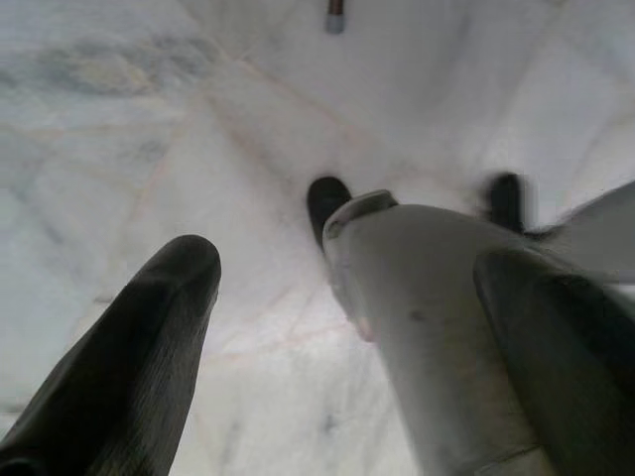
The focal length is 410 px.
(1) depth from camera for pixel (x=373, y=142)
Measure in centimeters.
Solution: 58.1
(2) depth of pixel (x=54, y=322)
Measure in centimeters.
Solution: 60.6
(3) At what distance from the camera does pixel (x=40, y=135) appear, in centimeters?
Solution: 56.8
